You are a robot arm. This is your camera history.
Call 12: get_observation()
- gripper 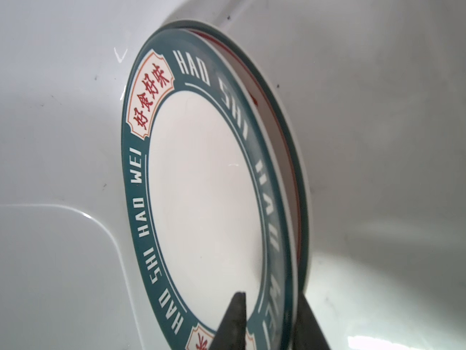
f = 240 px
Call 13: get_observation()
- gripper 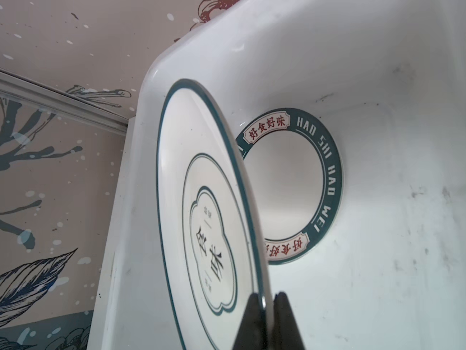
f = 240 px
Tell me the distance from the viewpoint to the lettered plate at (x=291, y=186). 0.283 meters
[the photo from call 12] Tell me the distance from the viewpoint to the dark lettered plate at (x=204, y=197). 0.145 meters
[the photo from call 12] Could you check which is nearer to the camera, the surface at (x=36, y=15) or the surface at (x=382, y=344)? the surface at (x=382, y=344)
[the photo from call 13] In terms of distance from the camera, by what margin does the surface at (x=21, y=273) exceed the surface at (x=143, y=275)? 0.322 meters
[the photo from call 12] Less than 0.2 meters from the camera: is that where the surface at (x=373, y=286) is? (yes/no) yes
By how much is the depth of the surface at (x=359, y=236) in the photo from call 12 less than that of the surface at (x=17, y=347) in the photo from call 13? 0.500 meters
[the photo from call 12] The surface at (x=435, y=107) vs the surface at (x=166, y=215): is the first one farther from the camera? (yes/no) no
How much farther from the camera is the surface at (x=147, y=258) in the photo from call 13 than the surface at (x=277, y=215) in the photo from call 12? 0.209 meters
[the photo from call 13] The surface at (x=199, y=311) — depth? 0.194 meters
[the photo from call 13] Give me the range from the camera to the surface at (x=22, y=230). 0.605 meters
